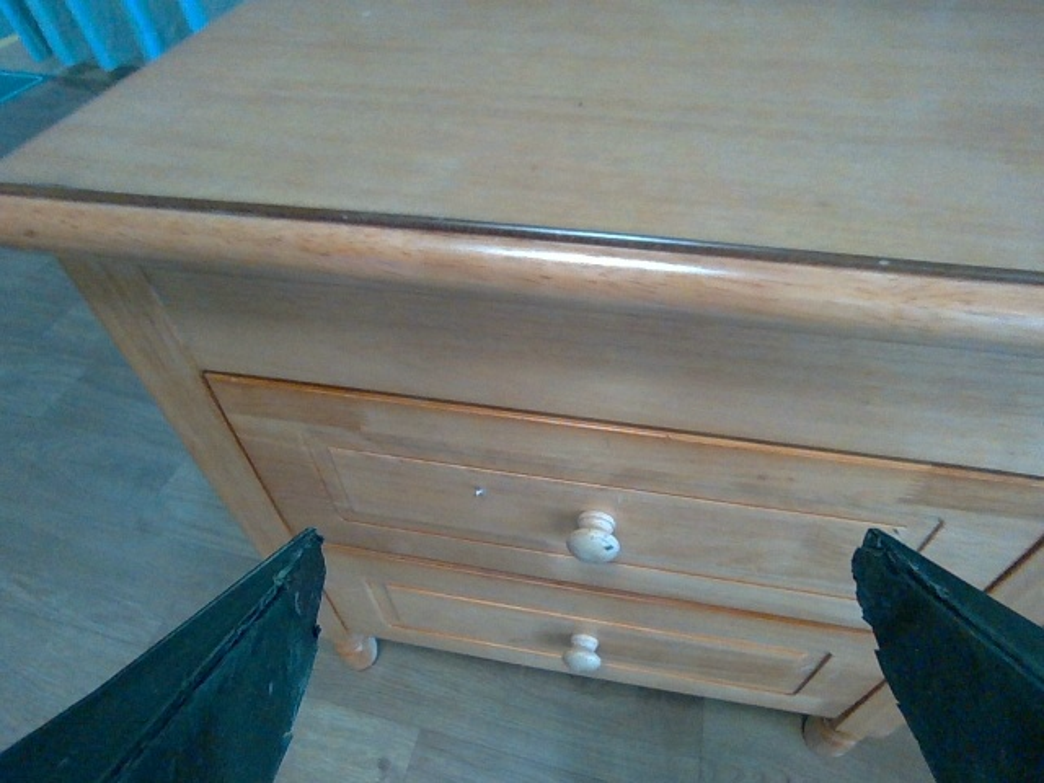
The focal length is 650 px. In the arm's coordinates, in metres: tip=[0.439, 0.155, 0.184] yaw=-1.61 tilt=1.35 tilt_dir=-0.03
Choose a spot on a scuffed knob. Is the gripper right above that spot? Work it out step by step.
Scuffed knob: pixel (592, 542)
Spot straight below the gripper: (572, 620)
Gap right in the picture ≈ 0.016 m
Gap up in the picture ≈ 0.119 m
Picture right, in the arm's axes = (cos(yaw), sin(yaw)) = (cos(-1.61), sin(-1.61)) = (-0.039, -0.999)
Picture up, in the arm's axes = (-sin(yaw), cos(yaw)) = (0.999, -0.039)
Move = gap right × picture right + gap up × picture up = 0.016 × (-0.039, -0.999) + 0.119 × (0.999, -0.039) = (0.118, -0.021) m
Target = tip + move = (0.439, 0.155) + (0.118, -0.021) = (0.557, 0.134) m
Distance to move = √(0.118² + (-0.021)²) = 0.120 m
Lined up (within 0.02 m)? 0.120 ≥ 0.02, so no
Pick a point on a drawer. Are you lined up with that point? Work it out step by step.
Drawer: pixel (726, 522)
Spot straight below the gripper: (572, 620)
Gap right in the picture ≈ 0.078 m
Gap up in the picture ≈ 0.123 m
Picture right, in the arm's axes = (cos(yaw), sin(yaw)) = (cos(-1.61), sin(-1.61)) = (-0.039, -0.999)
Picture up, in the arm's axes = (-sin(yaw), cos(yaw)) = (0.999, -0.039)
Move = gap right × picture right + gap up × picture up = 0.078 × (-0.039, -0.999) + 0.123 × (0.999, -0.039) = (0.120, -0.083) m
Target = tip + move = (0.439, 0.155) + (0.120, -0.083) = (0.559, 0.072) m
Distance to move = √(0.120² + (-0.083)²) = 0.146 m
Lined up (within 0.02 m)? 0.146 ≥ 0.02, so no
